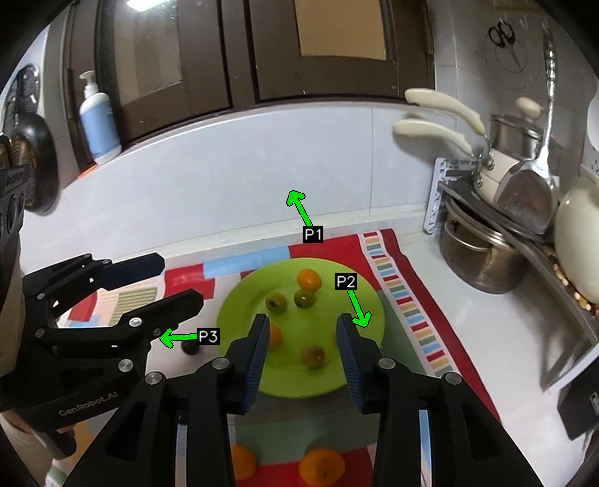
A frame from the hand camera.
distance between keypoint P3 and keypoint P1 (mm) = 310
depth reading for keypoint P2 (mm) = 275
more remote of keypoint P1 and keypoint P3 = keypoint P1
